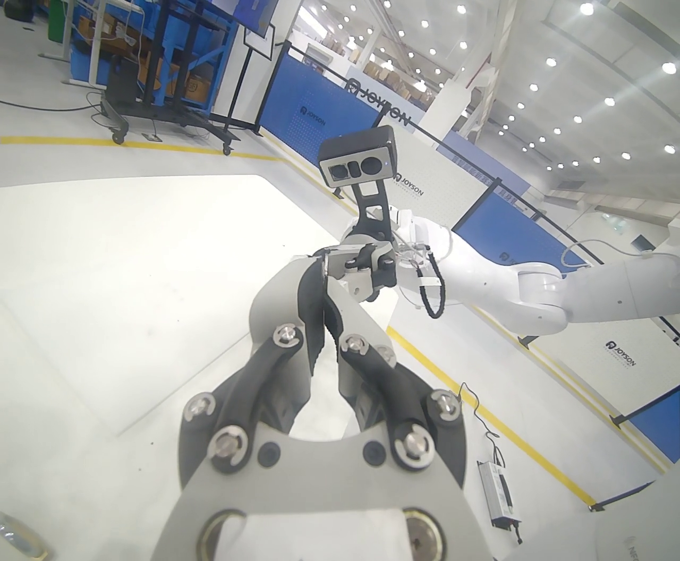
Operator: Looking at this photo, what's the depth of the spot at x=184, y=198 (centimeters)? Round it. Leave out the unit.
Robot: 53
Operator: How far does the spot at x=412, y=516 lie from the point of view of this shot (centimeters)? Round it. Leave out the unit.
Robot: 5
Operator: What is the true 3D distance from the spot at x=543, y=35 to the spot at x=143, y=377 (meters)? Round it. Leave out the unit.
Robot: 6.03
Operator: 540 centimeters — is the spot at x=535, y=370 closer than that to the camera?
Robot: yes
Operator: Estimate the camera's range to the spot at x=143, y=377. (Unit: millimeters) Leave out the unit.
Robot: 270
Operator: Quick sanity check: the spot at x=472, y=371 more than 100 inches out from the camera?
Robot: no
